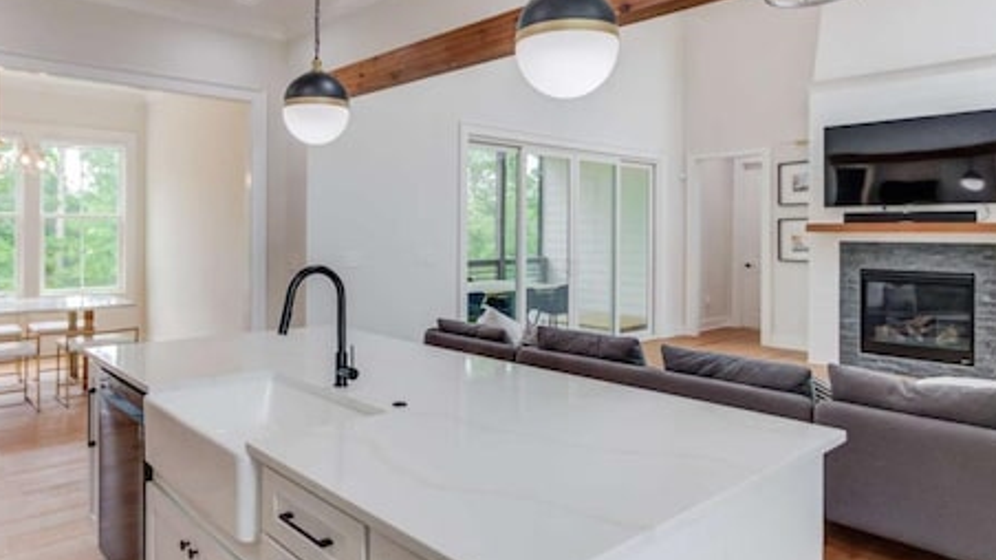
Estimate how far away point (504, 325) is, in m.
4.428
